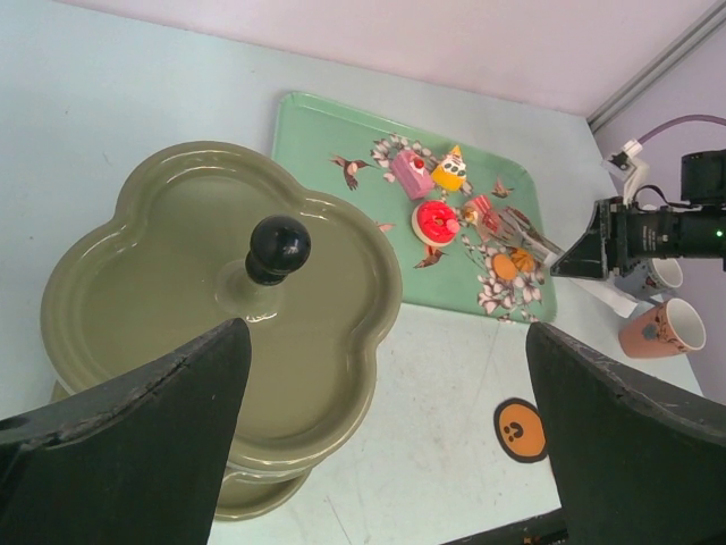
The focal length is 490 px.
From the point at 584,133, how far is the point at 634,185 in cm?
48.5

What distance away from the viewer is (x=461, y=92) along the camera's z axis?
0.890 metres

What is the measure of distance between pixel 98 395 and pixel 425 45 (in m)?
0.817

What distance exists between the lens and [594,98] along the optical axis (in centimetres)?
98.1

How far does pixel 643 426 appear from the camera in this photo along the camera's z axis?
7.9 centimetres

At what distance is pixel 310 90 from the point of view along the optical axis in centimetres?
74.0

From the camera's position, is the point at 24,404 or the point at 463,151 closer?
the point at 24,404

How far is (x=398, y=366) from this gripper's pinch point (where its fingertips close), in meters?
0.465

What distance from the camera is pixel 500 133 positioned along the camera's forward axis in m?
0.883

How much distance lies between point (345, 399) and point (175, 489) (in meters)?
0.193

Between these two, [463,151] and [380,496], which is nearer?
[380,496]

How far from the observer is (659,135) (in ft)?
3.026

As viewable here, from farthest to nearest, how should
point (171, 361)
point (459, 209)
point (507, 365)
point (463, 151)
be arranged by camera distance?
point (463, 151)
point (459, 209)
point (507, 365)
point (171, 361)

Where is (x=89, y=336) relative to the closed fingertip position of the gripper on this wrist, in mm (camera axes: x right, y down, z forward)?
(-141, 14, 98)

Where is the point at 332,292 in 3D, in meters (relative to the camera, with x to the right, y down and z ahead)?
(-0.019, 0.013, 0.315)

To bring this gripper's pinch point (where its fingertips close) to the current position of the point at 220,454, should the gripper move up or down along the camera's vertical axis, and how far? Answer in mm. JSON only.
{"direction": "down", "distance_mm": 28}

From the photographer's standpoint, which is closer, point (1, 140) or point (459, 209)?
point (1, 140)

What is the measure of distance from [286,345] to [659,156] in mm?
938

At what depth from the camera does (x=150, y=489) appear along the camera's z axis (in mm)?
89

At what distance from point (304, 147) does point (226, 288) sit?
440 mm

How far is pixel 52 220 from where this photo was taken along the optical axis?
1.701 feet

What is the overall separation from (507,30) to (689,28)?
1.176 ft

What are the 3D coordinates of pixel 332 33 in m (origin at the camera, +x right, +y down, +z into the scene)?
(-0.045, -0.363, 0.743)

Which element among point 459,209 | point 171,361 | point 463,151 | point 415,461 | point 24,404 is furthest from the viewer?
point 463,151

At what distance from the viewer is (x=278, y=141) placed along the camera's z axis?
66.6 centimetres

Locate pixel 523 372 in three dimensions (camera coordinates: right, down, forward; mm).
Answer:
(226, 141, 671)

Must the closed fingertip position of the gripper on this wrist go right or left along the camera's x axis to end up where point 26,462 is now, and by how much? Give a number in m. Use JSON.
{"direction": "left", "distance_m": 0.046}
